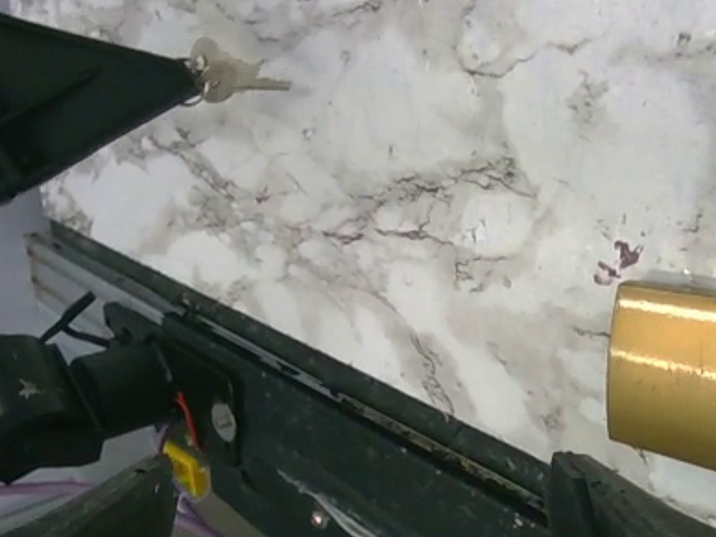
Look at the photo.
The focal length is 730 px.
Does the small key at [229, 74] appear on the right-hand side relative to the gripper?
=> no
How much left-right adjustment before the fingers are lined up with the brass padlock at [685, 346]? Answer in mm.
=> 96 mm right
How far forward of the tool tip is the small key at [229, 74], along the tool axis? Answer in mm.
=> 210 mm
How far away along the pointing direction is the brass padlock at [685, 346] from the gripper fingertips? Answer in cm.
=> 6.8 cm
